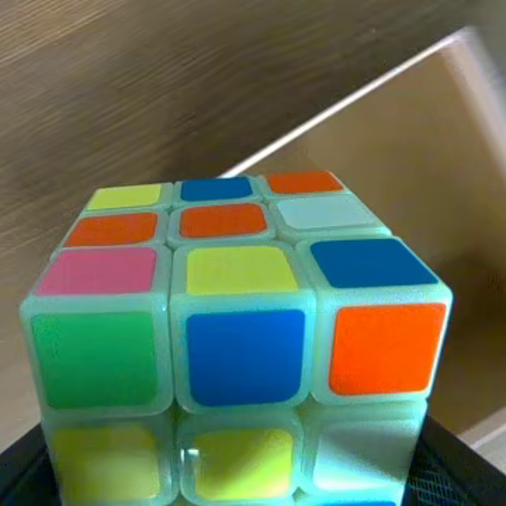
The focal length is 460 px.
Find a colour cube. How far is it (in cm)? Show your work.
Position in the image: (232, 297)
Edges: (27, 339), (442, 337)
Size in pixels = √((442 − 27)² + (339 − 337)²) = 415 px
True size ≈ 5.7 cm
Distance = focal length × true size ÷ size in pixels = 460 × 5.7 ÷ 415 = 6.3 cm
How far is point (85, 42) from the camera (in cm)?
28.7
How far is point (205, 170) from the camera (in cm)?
30.4
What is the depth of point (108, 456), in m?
0.07
